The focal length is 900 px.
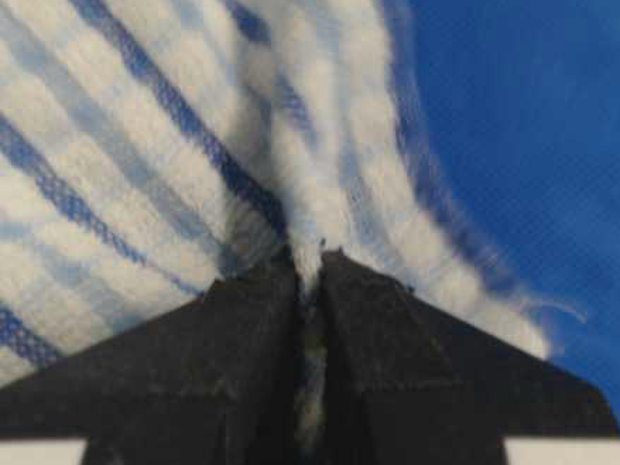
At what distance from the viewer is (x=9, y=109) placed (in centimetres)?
15.1

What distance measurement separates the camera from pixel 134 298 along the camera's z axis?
0.485 feet

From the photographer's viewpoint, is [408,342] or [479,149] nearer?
[408,342]

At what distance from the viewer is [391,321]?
11.7cm

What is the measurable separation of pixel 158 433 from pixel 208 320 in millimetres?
30

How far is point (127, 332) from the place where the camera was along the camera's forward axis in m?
0.113

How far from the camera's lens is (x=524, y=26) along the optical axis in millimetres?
167

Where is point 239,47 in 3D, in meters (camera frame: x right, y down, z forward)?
(-0.012, -0.032, 0.157)

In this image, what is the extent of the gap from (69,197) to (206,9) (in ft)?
0.131

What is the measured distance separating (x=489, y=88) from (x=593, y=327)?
0.048 metres

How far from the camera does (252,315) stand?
120mm

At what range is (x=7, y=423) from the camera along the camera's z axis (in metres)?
0.088

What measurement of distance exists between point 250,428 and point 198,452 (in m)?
0.020

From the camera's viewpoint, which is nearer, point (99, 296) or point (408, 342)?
point (408, 342)

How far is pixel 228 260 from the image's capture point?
15.2cm

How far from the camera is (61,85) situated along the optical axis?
151mm

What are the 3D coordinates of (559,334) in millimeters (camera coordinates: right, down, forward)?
(46, 19, 166)

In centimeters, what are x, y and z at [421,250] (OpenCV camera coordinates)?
(2.0, 0.3, 16.0)

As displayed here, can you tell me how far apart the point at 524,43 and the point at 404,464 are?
103mm

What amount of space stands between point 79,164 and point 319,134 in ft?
0.134
